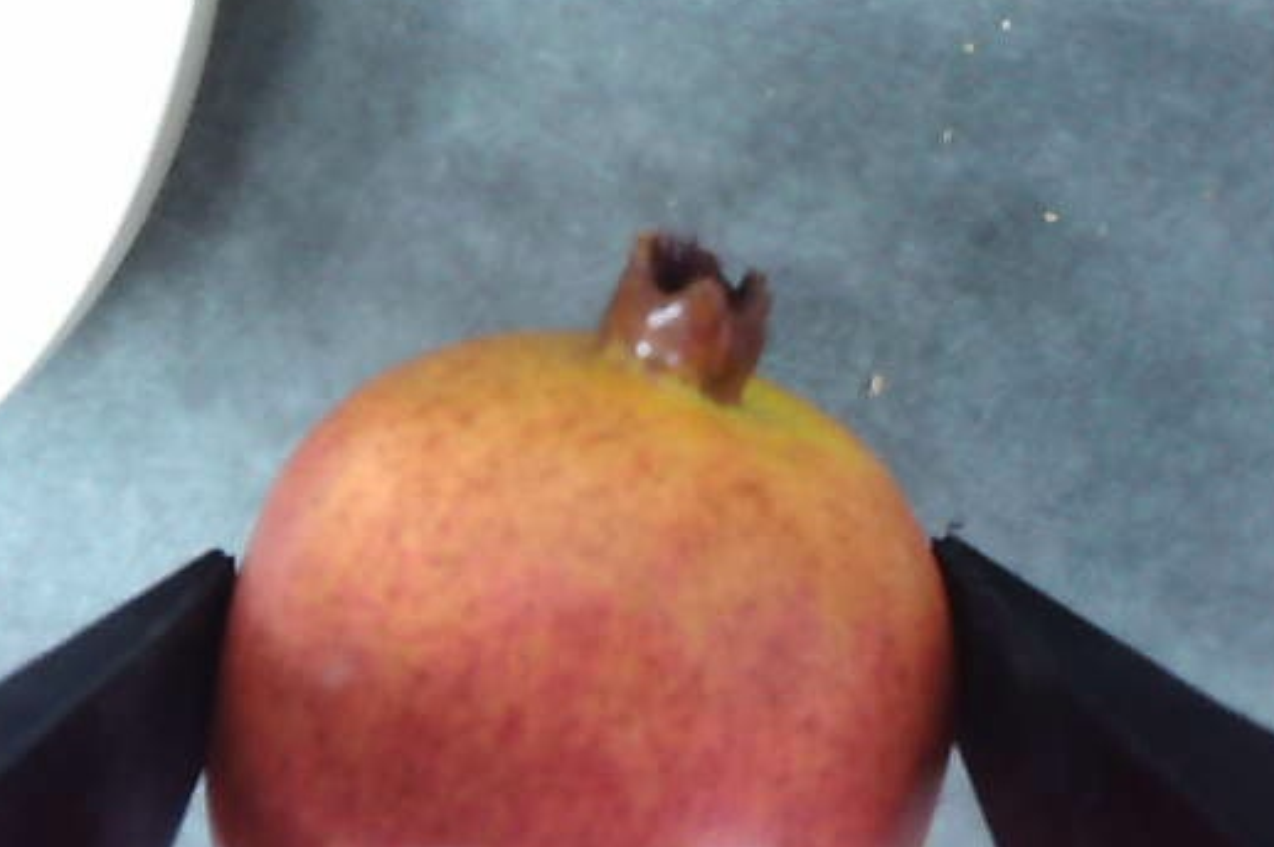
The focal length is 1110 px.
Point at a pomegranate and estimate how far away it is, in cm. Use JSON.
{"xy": [585, 592], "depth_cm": 8.8}
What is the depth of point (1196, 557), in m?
0.140
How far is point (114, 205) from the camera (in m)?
0.134
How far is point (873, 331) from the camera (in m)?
0.144
